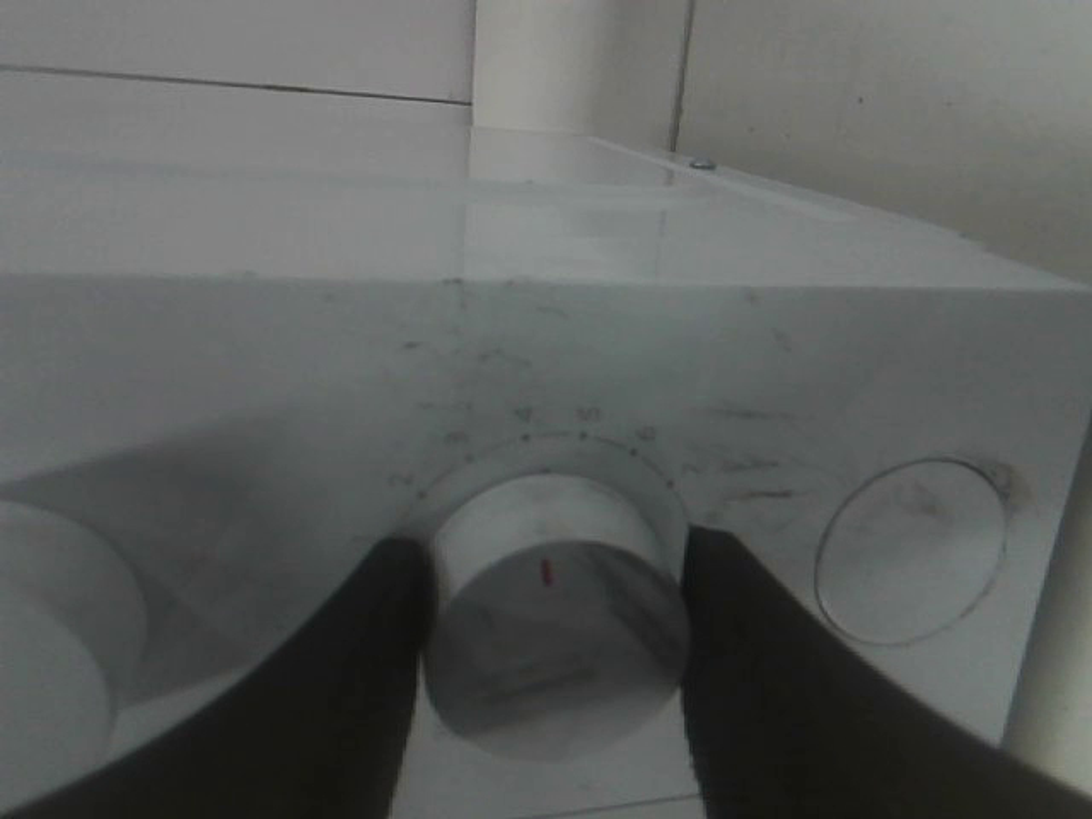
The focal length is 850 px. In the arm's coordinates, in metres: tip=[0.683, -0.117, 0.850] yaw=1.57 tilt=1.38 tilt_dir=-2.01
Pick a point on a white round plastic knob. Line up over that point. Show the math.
White round plastic knob: pixel (557, 656)
Spot straight below the gripper: (546, 598)
Error right in the picture ≈ 0.010 m
Error up in the picture ≈ -0.005 m
Picture right, in the arm's axes = (cos(yaw), sin(yaw)) = (cos(1.57), sin(1.57)) = (0.001, 1.000)
Picture up, in the arm's axes = (-sin(yaw), cos(yaw)) = (-1.000, 0.001)
Move = error right × picture right + error up × picture up = 0.010 × (0.001, 1.000) + (-0.005) × (-1.000, 0.001) = (0.005, 0.010) m
Goal = tip + move = (0.683, -0.117) + (0.005, 0.010) = (0.688, -0.107) m
Length of the move = √(0.005² + 0.010²) = 0.011 m
Lined up to begin with (within 0.02 m)? 0.011 < 0.02, so yes
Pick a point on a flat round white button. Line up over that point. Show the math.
Flat round white button: pixel (906, 551)
Spot straight below the gripper: (546, 598)
Error right in the picture ≈ -0.007 m, after correcting for the viewing angle (in raw pixels, the point is right of the landing spot)
Error up in the picture ≈ 0.005 m
Picture right, in the arm's axes = (cos(yaw), sin(yaw)) = (cos(1.57), sin(1.57)) = (0.001, 1.000)
Picture up, in the arm's axes = (-sin(yaw), cos(yaw)) = (-1.000, 0.001)
Move = error right × picture right + error up × picture up = -0.007 × (0.001, 1.000) + 0.005 × (-1.000, 0.001) = (-0.005, -0.007) m
Goal = tip + move = (0.683, -0.117) + (-0.005, -0.007) = (0.678, -0.124) m
Length of the move = √((-0.005)² + (-0.007)²) = 0.009 m
Lined up to begin with (within 0.02 m)? 0.009 < 0.02, so yes
